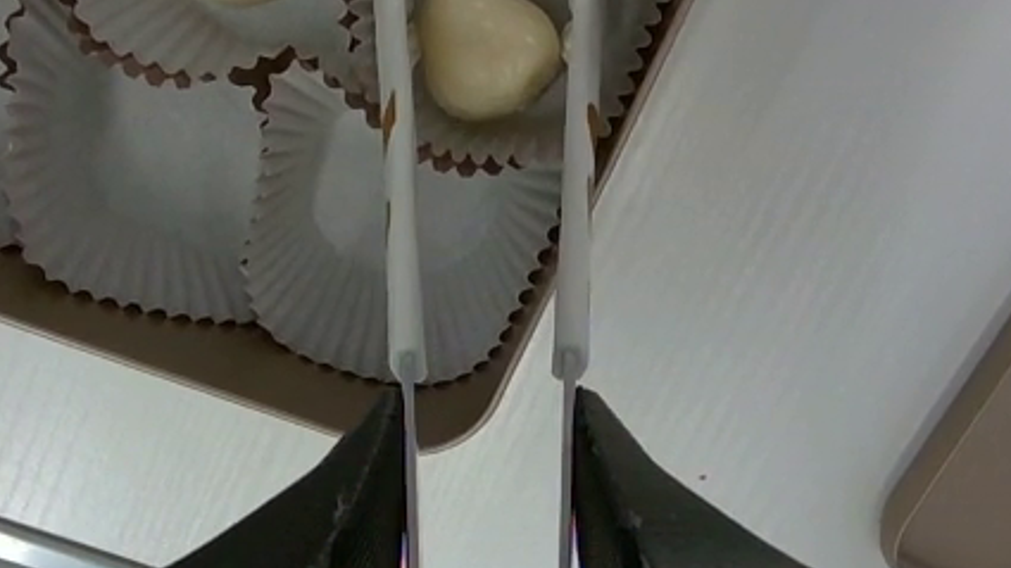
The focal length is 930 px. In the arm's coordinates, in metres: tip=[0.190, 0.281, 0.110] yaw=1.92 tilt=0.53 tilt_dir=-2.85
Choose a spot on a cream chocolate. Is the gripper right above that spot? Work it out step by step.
Cream chocolate: pixel (486, 46)
Going straight down, the gripper lands at: (479, 268)
Offset right in the image ≈ 0.001 m
Offset up in the image ≈ 0.051 m
Image right, in the arm's axes = (cos(yaw), sin(yaw)) = (cos(1.92), sin(1.92)) = (-0.342, 0.940)
Image up, in the arm's axes = (-sin(yaw), cos(yaw)) = (-0.940, -0.342)
Move = offset right * image right + offset up * image up = 0.001 * (-0.342, 0.940) + 0.051 * (-0.940, -0.342) = (-0.048, -0.017) m
New position = tip + move = (0.190, 0.281) + (-0.048, -0.017) = (0.142, 0.264) m
Length of the move = sqrt((-0.048)^2 + (-0.017)^2) = 0.051 m
Lined up (within 0.02 m)? 0.051 >= 0.02, so no
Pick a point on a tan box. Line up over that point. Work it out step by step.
Tan box: pixel (222, 360)
Going straight down, the gripper lands at: (479, 268)
Offset right in the image ≈ -0.058 m
Offset up in the image ≈ -0.017 m
Image right, in the arm's axes = (cos(yaw), sin(yaw)) = (cos(1.92), sin(1.92)) = (-0.342, 0.940)
Image up, in the arm's axes = (-sin(yaw), cos(yaw)) = (-0.940, -0.342)
Move = offset right * image right + offset up * image up = -0.058 * (-0.342, 0.940) + (-0.017) * (-0.940, -0.342) = (0.036, -0.049) m
New position = tip + move = (0.190, 0.281) + (0.036, -0.049) = (0.226, 0.232) m
Length of the move = sqrt(0.036^2 + (-0.049)^2) = 0.061 m
Lined up before moving (within 0.02 m)? 0.061 >= 0.02, so no
